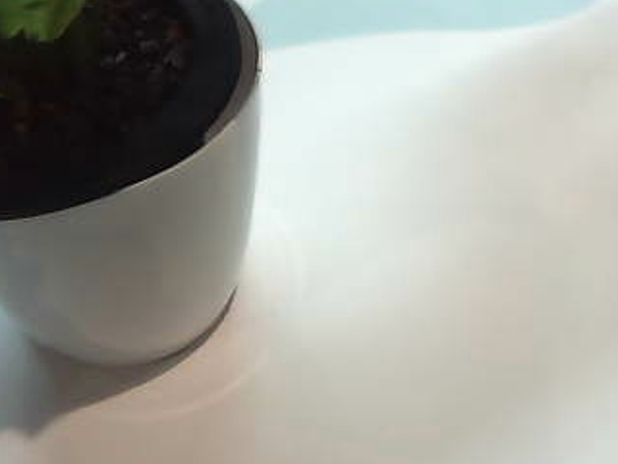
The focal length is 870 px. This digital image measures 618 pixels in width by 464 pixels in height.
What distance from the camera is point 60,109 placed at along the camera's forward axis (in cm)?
29.1

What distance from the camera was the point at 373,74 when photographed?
49.0cm

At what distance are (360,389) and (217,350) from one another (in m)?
0.063

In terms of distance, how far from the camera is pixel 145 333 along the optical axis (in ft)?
1.140

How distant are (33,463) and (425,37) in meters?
0.308

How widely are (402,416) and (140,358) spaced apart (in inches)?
4.26

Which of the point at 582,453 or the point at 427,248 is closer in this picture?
the point at 582,453

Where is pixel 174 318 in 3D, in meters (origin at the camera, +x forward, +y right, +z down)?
(0.348, -0.051, 0.033)

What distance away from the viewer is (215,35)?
306 mm

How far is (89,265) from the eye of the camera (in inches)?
11.54

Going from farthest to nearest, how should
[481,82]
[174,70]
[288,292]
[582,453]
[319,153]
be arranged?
[481,82], [319,153], [288,292], [582,453], [174,70]

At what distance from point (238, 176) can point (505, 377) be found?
14.3cm

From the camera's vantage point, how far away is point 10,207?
26.4 centimetres

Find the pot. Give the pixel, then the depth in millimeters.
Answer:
(109, 240), 284 millimeters

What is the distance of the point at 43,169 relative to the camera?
27.2cm

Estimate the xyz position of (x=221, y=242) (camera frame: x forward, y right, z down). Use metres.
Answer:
(0.330, -0.032, 0.004)

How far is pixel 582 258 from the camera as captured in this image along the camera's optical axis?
40.2cm

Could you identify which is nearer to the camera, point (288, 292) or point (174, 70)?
point (174, 70)
